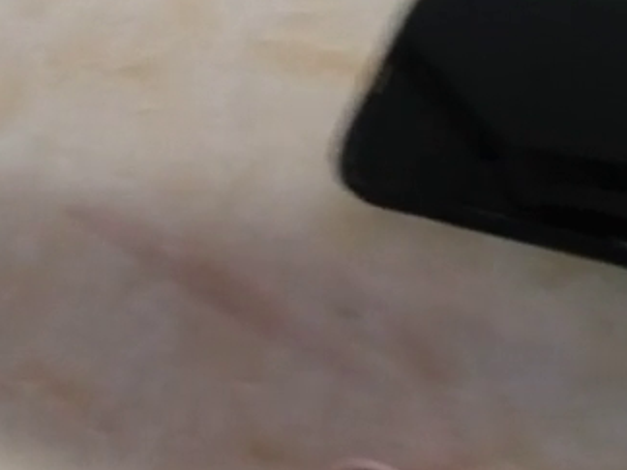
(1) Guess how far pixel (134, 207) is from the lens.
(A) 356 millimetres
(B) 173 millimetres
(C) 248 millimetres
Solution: A
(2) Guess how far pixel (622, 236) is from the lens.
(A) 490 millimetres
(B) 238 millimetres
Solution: B
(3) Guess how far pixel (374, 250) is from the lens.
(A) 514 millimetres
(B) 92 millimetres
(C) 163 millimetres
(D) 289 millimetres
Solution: D
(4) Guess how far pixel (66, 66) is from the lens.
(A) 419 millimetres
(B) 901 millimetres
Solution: A
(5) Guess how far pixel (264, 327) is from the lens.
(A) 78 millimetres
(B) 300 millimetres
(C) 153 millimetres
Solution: B
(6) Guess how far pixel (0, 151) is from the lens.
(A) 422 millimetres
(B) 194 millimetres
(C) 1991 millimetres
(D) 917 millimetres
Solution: A
